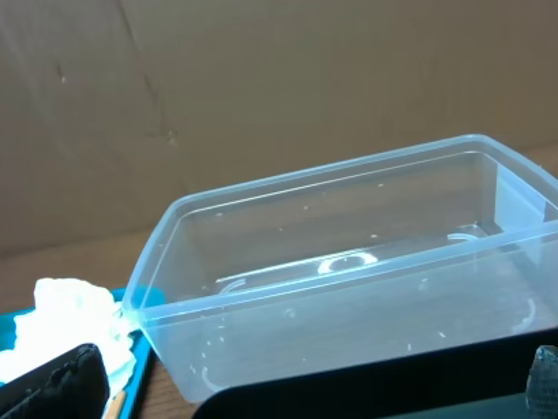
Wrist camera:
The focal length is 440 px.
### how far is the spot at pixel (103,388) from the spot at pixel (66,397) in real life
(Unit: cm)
1.4 cm

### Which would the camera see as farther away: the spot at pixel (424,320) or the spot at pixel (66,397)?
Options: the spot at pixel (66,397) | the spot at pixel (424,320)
the spot at pixel (424,320)

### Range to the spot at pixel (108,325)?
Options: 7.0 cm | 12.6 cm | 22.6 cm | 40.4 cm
40.4 cm

